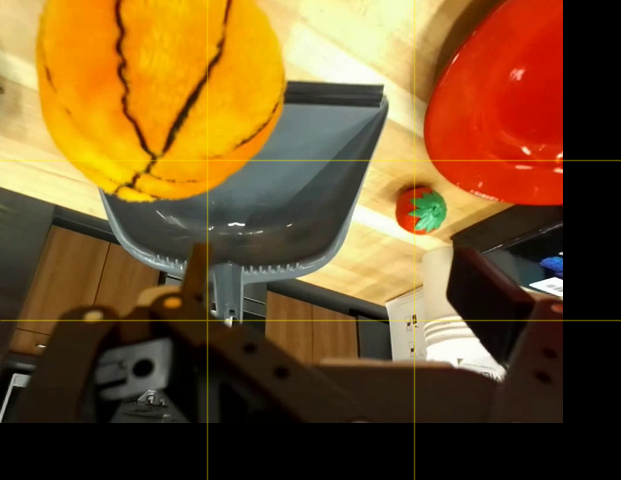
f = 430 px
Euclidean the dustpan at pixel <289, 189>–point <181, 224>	12 cm.
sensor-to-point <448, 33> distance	27 cm.
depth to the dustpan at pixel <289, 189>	42 cm.
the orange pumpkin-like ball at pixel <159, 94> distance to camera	20 cm.
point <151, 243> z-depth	41 cm.
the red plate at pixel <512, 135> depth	34 cm.
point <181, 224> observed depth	45 cm.
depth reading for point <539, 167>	36 cm.
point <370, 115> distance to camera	33 cm.
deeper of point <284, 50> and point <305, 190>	Point <305, 190>.
